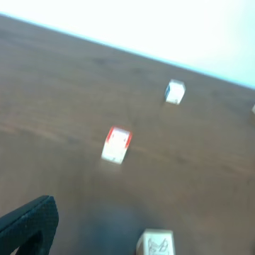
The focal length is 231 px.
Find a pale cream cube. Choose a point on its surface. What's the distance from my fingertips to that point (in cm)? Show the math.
Where the fingertips would meet: at (157, 208), depth ≈ 9.5 cm
Pale cream cube: at (156, 243), depth ≈ 22.4 cm
Forward = object depth - fingertip depth = 22.4 - 9.5 = 12.9 cm
Right of the fingertips ≈ -0.2 cm
Down from the fingertips ≈ 7.9 cm
Total distance = sqrt(forward^2 + right^2 + down^2) = sqrt(12.9^2 + (-0.2)^2 + 7.9^2) = 15.1 cm
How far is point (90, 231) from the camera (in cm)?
24.1
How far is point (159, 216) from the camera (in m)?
0.280
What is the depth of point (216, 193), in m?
0.339
